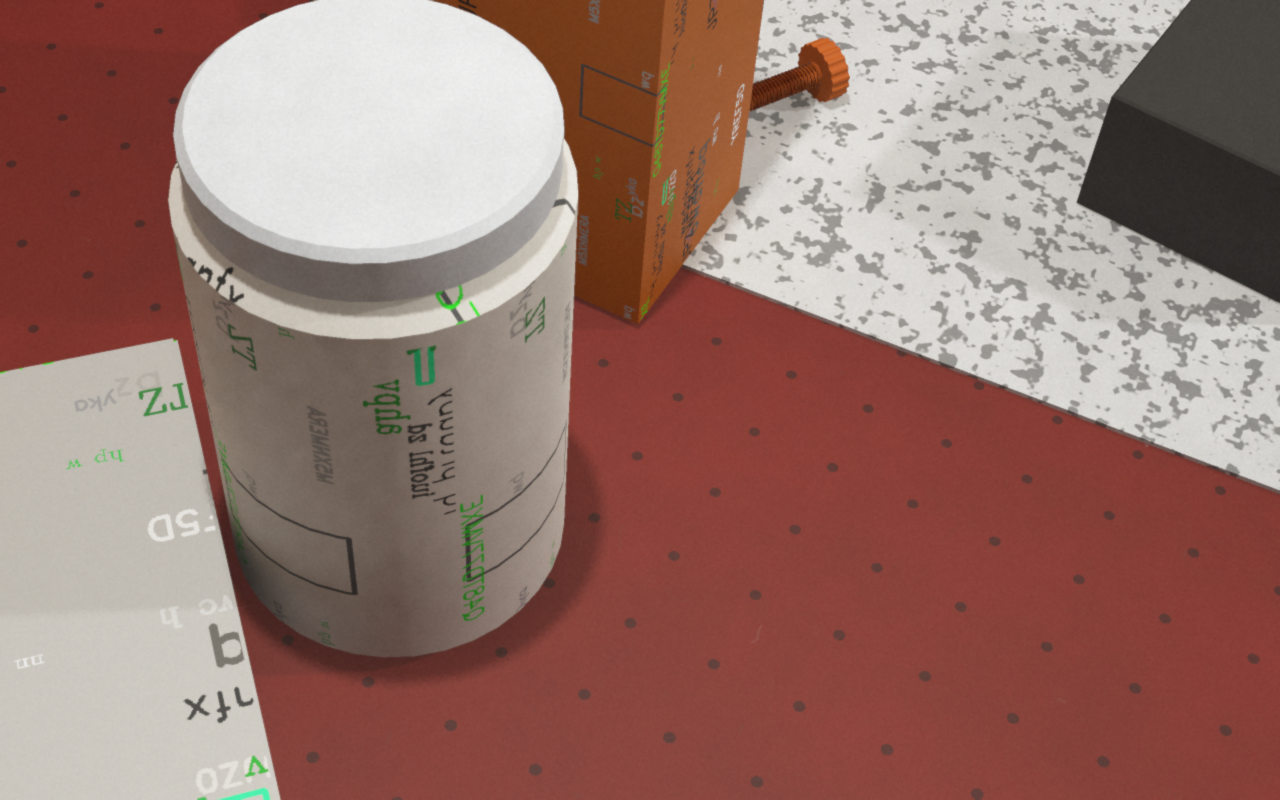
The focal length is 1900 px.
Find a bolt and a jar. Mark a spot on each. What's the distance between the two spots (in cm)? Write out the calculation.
Bolt: at (809, 75), depth ≈ 59.2 cm
Jar: at (382, 315), depth ≈ 37.0 cm
Gap across the image ≈ 13.3 cm
Depth gap = 59.2 − 37.0 = 22.2 cm
Distance = √(gap across the image² + depth gap²) = √(13.3² + 22.2²) = 25.9 cm
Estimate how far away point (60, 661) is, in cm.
42.8
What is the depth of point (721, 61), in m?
0.51
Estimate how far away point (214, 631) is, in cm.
43.5
